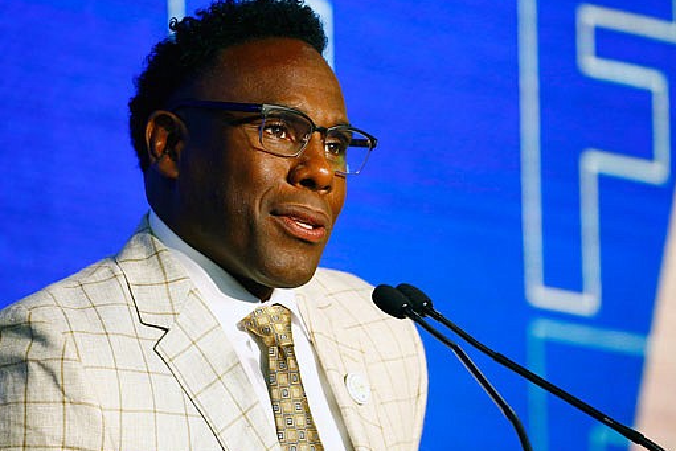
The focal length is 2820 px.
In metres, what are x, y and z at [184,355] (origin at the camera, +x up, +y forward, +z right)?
(-0.20, 4.42, -0.24)

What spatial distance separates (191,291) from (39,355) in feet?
1.66

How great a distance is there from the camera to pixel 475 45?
6.89m

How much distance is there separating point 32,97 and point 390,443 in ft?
3.68

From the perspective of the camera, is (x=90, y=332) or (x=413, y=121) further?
(x=413, y=121)

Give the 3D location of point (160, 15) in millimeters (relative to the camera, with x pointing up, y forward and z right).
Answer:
(441, 5899, -371)

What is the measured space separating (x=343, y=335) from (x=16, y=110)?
87 cm

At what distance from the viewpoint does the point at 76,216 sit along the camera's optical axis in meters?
5.58

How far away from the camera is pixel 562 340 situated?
6.82m

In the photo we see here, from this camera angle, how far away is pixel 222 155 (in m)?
4.66

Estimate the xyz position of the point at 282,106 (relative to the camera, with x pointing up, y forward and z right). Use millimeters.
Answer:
(197, 4668, -92)

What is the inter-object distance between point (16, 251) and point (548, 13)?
2.15 metres

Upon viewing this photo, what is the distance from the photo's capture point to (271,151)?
182 inches

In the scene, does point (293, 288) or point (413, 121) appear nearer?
point (293, 288)

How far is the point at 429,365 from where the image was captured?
6.38 meters

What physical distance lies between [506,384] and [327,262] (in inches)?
25.0

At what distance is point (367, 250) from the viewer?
6316 millimetres

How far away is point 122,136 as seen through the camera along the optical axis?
18.8 feet

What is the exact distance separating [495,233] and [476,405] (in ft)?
1.49

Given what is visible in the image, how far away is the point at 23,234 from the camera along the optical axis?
17.9 ft
